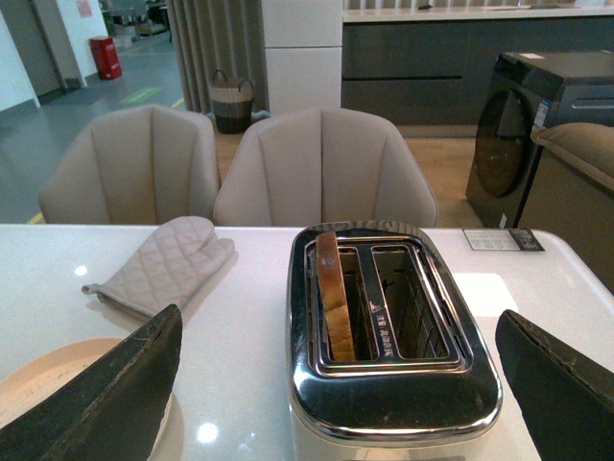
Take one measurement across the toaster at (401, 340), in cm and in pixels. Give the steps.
Actual size ≈ 15.2 cm
Opposite edges: (286, 340), (484, 340)
Size in pixels = 484 − 286 = 198 px
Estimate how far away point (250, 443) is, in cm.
41.5
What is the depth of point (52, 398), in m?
0.067
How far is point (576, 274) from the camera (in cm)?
65.1
